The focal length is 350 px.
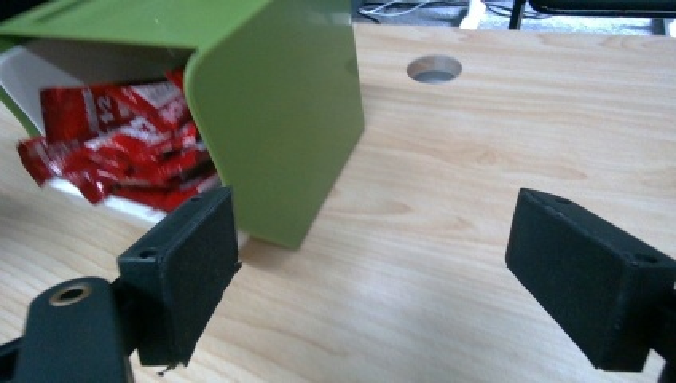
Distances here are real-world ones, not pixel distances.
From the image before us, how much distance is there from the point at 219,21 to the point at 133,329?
115 millimetres

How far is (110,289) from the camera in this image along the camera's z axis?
0.06 m

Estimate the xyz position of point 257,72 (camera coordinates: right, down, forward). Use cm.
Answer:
(-3.3, -4.8, 14.1)

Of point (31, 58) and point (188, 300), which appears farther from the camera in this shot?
point (31, 58)

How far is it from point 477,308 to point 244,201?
12.5 cm

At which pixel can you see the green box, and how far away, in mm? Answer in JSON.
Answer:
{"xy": [271, 102], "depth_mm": 154}

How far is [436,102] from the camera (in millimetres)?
288

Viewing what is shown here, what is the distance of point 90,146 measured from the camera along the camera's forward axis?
17.0cm

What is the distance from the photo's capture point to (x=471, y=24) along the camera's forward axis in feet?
5.09

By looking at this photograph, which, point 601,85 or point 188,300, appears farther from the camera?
point 601,85

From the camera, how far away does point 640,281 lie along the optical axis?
61mm

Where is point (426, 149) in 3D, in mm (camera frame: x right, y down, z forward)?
(65, -31, 254)

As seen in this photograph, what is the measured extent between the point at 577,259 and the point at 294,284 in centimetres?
15.0

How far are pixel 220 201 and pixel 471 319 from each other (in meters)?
0.14

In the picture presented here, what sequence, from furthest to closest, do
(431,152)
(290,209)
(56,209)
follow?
(56,209) > (431,152) > (290,209)

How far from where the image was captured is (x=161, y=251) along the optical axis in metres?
0.06

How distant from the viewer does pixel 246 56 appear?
0.13m

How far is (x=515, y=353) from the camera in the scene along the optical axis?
0.515 ft
